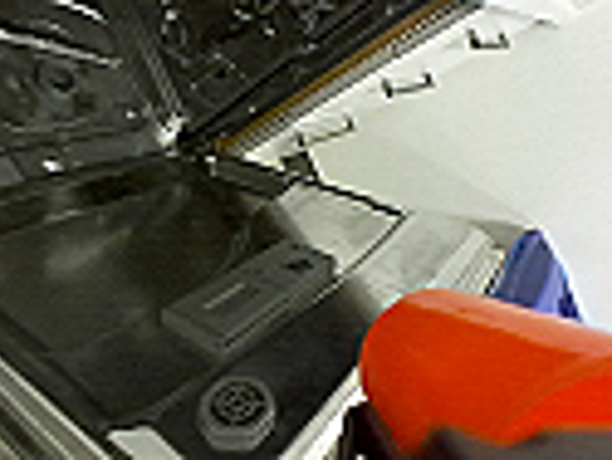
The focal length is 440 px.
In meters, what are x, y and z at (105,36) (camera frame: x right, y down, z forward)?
(-0.364, -0.351, 0.799)

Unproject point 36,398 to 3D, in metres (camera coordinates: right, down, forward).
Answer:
(-0.206, 0.130, 0.337)

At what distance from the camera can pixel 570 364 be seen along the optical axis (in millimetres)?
99

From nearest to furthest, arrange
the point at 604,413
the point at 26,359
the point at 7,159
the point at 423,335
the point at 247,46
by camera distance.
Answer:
1. the point at 604,413
2. the point at 423,335
3. the point at 26,359
4. the point at 7,159
5. the point at 247,46

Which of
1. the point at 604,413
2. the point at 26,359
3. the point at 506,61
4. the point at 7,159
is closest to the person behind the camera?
the point at 604,413

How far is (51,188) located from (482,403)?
672 mm

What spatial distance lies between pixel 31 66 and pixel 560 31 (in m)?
1.010

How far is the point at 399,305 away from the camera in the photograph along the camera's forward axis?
0.153 metres

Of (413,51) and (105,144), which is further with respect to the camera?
(105,144)

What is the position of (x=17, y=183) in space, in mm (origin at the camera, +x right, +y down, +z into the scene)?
(-419, -68, 637)

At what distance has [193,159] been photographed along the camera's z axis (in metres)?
0.874

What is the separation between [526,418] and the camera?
0.313ft

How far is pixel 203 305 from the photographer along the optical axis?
0.412 metres

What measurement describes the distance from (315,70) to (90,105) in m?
0.394

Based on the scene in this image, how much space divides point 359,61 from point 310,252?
339mm

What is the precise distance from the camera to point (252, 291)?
1.465 ft

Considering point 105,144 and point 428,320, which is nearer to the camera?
point 428,320

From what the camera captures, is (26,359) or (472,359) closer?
(472,359)

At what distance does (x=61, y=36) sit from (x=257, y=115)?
1.156ft

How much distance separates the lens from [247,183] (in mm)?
800

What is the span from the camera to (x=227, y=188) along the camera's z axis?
755mm

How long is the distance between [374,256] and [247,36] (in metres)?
0.462

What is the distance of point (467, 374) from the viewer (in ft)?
0.369
